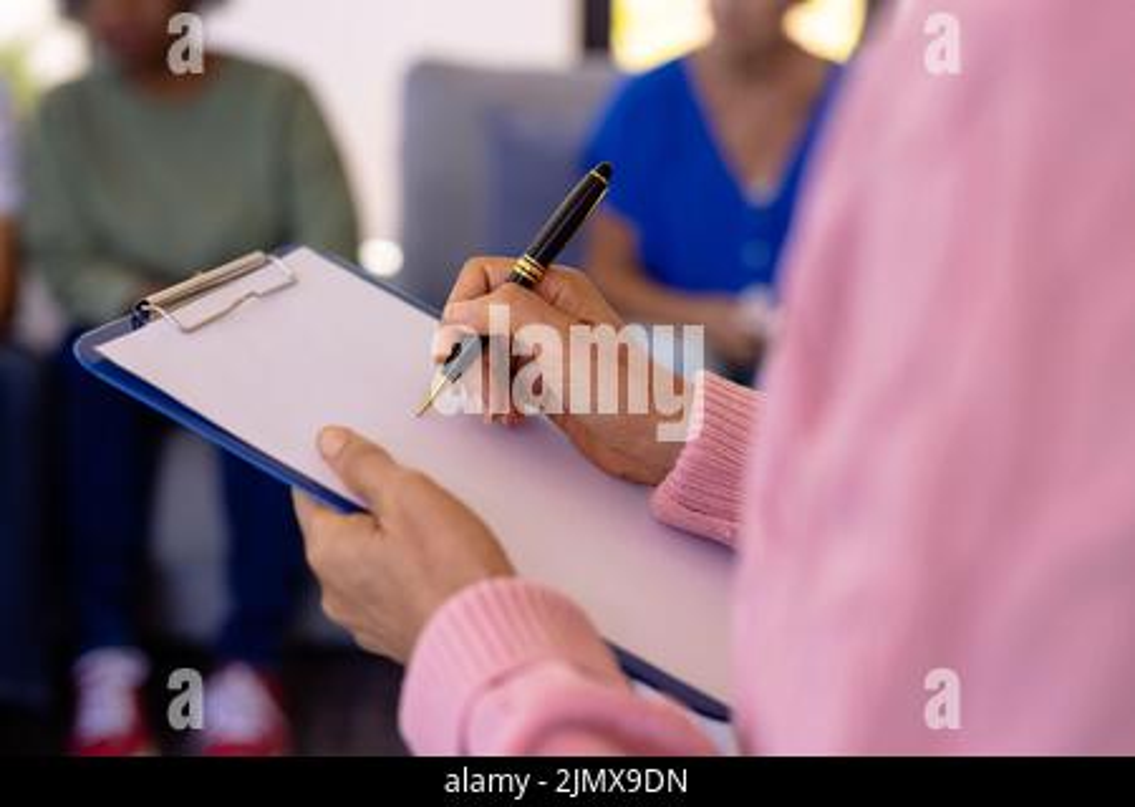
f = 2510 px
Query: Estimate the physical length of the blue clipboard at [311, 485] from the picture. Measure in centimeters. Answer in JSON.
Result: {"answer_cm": 28.5}
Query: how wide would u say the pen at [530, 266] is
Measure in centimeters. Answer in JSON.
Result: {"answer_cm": 1.4}
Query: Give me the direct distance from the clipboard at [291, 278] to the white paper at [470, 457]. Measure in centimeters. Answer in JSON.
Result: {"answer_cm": 12.9}
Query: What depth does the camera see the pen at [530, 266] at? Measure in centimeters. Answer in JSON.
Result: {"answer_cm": 109.8}
